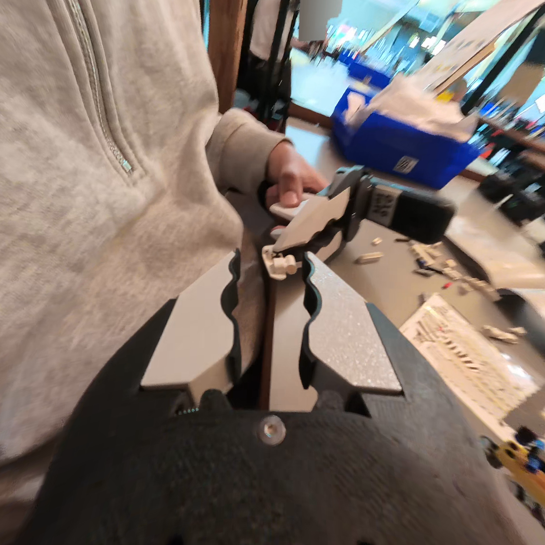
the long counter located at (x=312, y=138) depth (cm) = 54.7
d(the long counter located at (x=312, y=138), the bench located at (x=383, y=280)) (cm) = 42.8
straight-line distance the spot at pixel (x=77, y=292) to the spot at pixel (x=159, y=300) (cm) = 4.1
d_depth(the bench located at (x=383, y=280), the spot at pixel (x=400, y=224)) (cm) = 3.7
